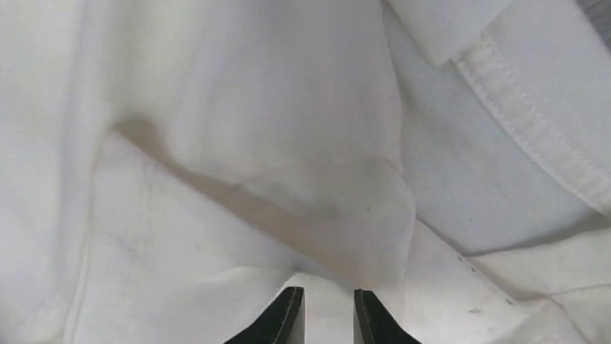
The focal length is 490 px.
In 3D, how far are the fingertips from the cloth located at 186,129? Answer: Close to 6.6 cm.
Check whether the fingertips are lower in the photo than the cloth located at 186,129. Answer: Yes.
